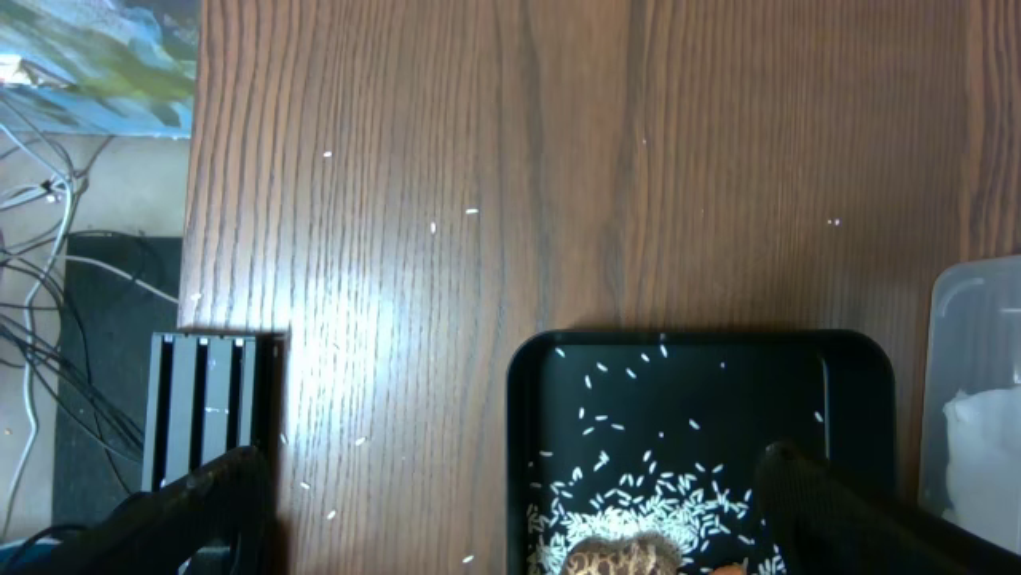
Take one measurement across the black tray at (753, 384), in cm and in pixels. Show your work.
Real span ~ 18.9 cm
Edges: (508, 452), (894, 452)
Span in the image = 894 - 508 = 386 px
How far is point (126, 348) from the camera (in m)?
1.130
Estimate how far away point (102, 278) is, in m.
1.142
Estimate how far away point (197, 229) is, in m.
0.302
